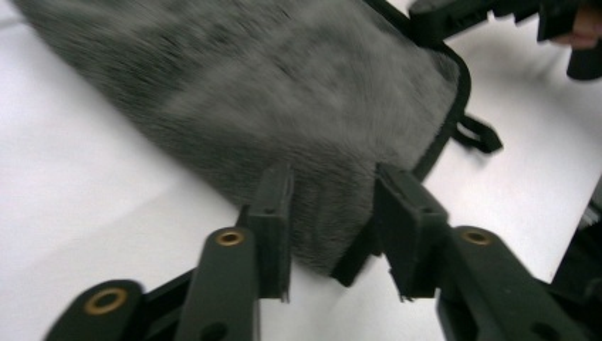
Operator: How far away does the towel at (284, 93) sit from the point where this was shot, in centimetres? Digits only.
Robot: 15.8
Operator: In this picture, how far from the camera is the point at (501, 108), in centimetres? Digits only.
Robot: 22.3
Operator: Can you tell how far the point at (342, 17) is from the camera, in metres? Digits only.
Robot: 0.191
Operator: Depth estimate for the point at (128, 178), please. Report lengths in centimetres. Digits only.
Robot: 13.5
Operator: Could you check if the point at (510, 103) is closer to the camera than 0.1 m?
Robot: No
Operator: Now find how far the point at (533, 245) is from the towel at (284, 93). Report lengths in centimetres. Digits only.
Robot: 16.3
